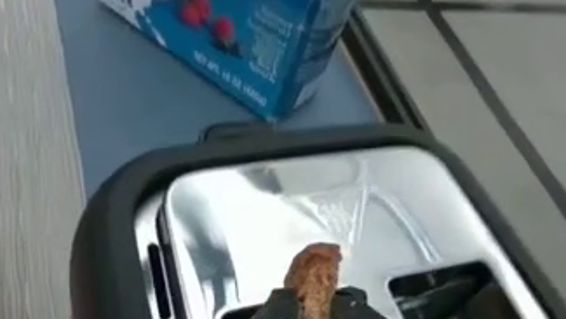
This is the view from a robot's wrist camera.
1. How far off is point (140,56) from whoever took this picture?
0.447 meters
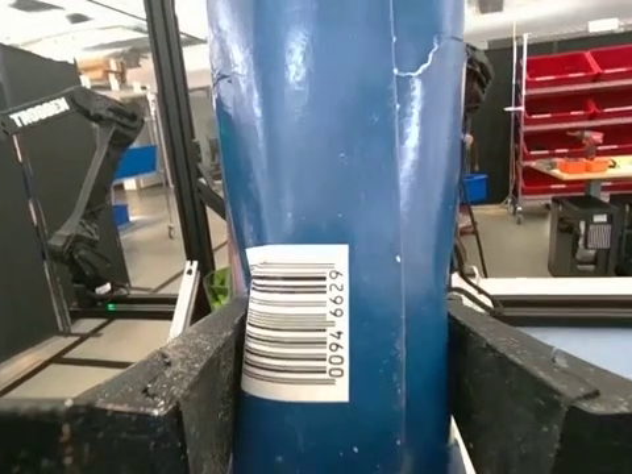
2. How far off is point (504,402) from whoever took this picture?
0.074 meters
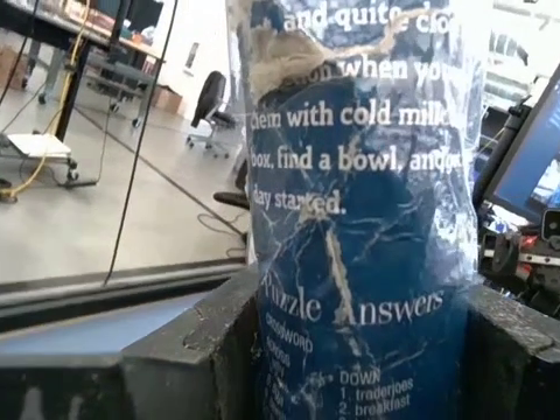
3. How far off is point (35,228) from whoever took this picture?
1.998 meters
